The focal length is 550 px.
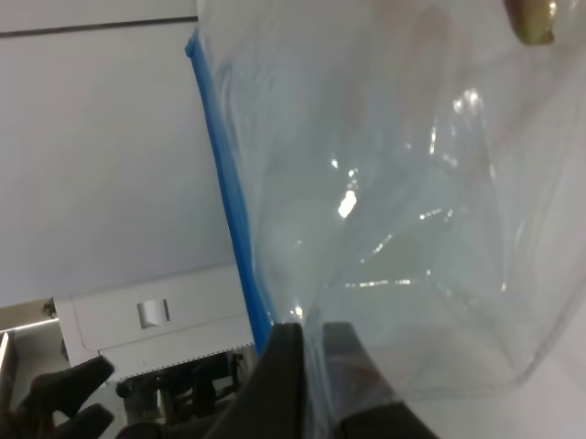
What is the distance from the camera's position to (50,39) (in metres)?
0.67

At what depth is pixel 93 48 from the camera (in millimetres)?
685

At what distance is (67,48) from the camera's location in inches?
26.64

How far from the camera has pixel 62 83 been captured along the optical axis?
70.3cm

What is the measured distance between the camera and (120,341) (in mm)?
1491

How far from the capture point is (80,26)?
0.67 m

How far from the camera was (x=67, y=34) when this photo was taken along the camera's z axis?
66.7cm
